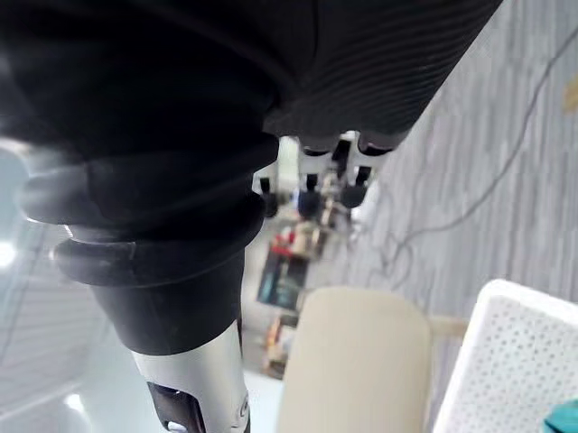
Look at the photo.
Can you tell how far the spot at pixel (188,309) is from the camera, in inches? The depth is 2.6in.
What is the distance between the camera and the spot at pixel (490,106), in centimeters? Roughly 119.4cm from the viewpoint.
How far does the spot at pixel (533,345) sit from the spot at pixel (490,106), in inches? Somewhere around 49.6in.
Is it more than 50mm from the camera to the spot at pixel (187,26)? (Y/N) N
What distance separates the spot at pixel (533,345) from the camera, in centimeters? I'd say 32.7cm.
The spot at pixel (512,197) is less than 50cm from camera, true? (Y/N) N
